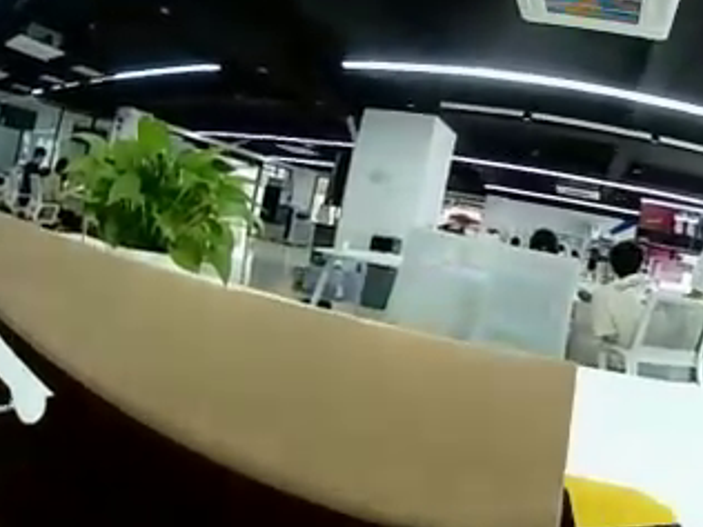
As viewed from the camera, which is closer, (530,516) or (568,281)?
(530,516)

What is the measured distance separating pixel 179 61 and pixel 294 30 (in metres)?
1.901

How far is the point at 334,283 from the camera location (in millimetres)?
4313

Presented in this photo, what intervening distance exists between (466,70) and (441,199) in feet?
5.347

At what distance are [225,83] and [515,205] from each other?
3780mm

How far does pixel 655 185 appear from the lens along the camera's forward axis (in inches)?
153.05

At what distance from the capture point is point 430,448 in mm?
76

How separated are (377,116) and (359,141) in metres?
0.335

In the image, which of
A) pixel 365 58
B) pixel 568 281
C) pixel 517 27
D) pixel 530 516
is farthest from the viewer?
pixel 365 58

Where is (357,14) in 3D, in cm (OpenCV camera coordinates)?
(-10.3, -197.8, 344.4)

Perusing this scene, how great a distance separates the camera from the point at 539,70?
3.590 meters

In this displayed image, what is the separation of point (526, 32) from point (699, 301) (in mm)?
2329

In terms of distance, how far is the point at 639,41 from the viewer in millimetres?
2578

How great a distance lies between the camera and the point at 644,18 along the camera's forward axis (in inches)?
81.47

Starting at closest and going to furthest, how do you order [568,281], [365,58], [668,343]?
[568,281]
[668,343]
[365,58]

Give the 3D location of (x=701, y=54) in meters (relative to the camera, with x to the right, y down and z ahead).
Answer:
(2.329, -1.560, 2.383)

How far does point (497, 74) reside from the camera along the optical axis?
3.763 metres

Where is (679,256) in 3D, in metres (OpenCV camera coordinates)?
(2.399, -0.053, 2.849)

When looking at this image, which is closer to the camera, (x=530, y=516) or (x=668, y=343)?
(x=530, y=516)

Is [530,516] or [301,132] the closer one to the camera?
[530,516]

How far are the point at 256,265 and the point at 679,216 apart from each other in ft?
14.232

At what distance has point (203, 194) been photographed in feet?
2.440

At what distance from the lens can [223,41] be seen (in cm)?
436.7
